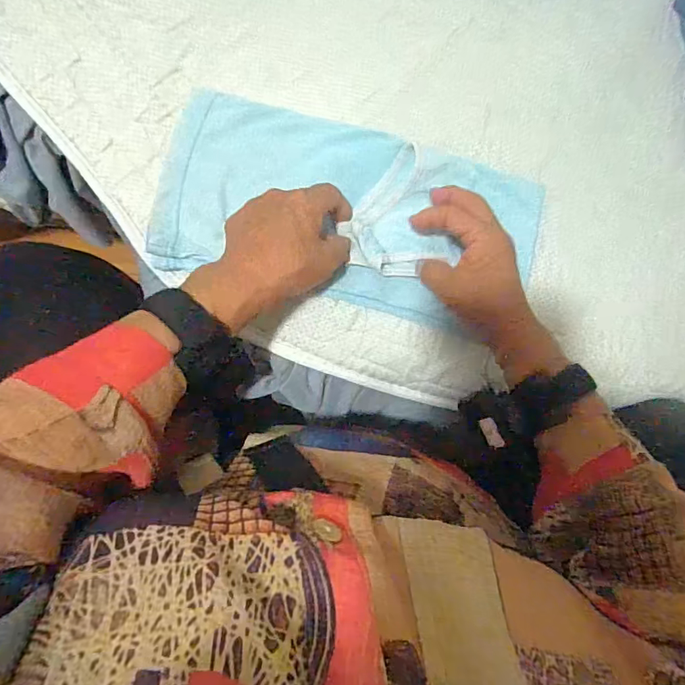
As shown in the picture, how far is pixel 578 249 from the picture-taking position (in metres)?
0.441

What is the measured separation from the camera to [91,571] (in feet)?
0.707

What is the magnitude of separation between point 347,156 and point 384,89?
3.77 inches

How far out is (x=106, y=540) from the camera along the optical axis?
233 millimetres

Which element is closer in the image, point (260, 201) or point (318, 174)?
point (260, 201)

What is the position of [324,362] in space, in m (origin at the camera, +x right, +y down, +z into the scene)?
(-0.013, 0.015, 0.417)

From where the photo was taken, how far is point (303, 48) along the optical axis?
468 millimetres

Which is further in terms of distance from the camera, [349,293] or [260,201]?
[349,293]

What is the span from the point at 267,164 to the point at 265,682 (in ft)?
1.204

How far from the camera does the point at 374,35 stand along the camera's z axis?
0.461 metres

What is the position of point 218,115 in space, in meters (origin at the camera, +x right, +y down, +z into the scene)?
(-0.104, -0.197, 0.425)

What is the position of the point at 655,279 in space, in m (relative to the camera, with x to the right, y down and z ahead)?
(0.298, -0.061, 0.440)

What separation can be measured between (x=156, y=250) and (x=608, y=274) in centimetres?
39.8

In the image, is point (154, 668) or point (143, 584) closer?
point (154, 668)

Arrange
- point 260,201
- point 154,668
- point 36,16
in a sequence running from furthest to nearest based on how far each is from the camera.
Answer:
point 36,16 > point 260,201 > point 154,668

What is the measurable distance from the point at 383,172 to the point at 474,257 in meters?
0.125

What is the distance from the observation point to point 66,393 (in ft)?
0.867

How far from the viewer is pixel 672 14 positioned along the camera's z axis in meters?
0.473

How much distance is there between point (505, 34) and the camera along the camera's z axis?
0.469 meters

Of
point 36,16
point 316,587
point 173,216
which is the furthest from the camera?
point 36,16

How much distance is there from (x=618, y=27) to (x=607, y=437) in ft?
1.446

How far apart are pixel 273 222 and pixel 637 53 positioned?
0.437 m

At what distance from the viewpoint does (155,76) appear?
45.9 centimetres
